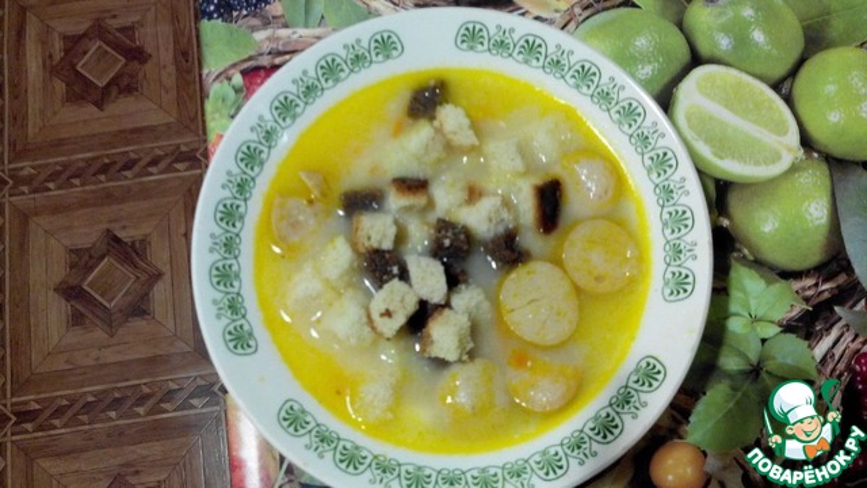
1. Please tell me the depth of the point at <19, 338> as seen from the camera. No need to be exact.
~0.55 m
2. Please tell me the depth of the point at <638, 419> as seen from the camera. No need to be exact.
~0.49 m
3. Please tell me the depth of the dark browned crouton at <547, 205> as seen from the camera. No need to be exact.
~0.52 m
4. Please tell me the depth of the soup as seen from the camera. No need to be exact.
~0.52 m
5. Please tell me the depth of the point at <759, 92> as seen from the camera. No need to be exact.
~0.53 m
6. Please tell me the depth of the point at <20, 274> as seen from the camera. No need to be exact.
~0.56 m
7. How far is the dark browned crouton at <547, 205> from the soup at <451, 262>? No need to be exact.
~0.05 m
